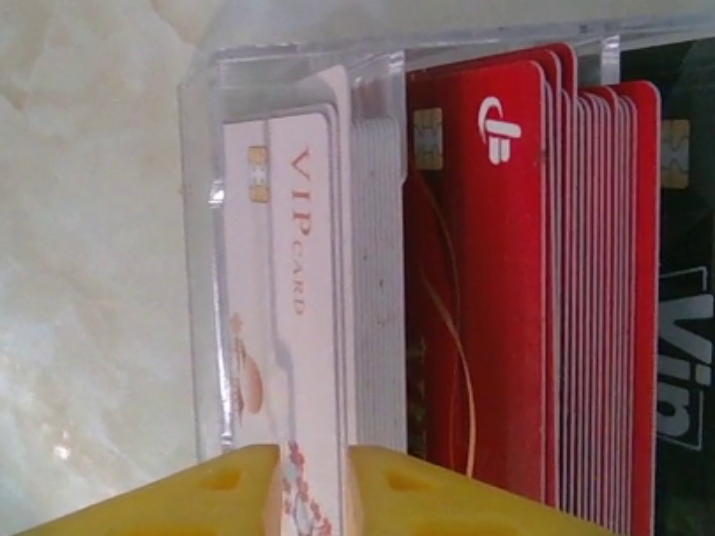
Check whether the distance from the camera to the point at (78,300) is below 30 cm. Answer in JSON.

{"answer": true}

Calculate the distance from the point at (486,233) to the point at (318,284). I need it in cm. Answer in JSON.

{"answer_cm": 3.1}

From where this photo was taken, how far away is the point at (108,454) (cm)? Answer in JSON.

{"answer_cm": 18.2}

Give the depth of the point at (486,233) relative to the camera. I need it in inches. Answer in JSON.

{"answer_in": 4.5}

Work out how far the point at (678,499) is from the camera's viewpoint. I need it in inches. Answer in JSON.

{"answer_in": 4.7}

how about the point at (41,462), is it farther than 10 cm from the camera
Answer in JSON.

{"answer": true}

